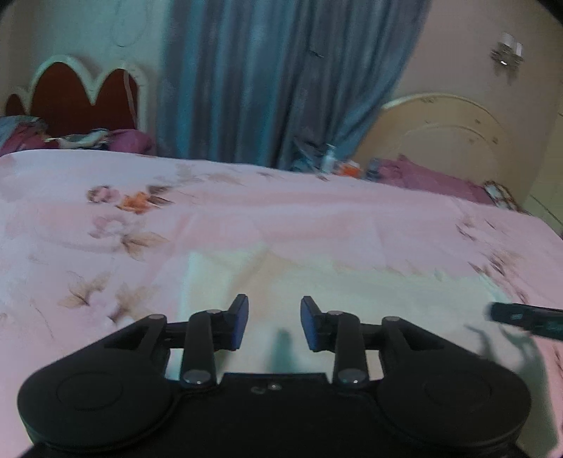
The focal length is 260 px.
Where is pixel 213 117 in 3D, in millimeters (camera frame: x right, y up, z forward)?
(-334, 658, 1292)

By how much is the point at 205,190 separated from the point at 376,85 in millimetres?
1346

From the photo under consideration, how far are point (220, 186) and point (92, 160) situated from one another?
26.3 centimetres

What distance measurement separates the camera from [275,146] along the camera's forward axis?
139.8cm

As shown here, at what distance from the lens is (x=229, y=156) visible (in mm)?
1444

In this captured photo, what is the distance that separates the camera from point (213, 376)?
6.2cm

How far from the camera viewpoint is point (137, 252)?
0.789 ft

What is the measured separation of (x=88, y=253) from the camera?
22.5cm

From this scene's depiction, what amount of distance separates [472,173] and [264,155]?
1576 mm

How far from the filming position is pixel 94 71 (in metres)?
1.051

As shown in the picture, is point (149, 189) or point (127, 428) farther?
point (149, 189)

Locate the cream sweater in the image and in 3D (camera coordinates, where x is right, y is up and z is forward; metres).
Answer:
(316, 285), at (0.040, -0.046, 0.247)

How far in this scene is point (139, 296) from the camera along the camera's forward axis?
20.4 cm

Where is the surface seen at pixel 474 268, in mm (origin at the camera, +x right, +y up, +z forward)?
(315, -47, 323)

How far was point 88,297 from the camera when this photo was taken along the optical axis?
190 millimetres

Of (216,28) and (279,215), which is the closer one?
(279,215)

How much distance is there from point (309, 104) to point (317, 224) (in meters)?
1.200
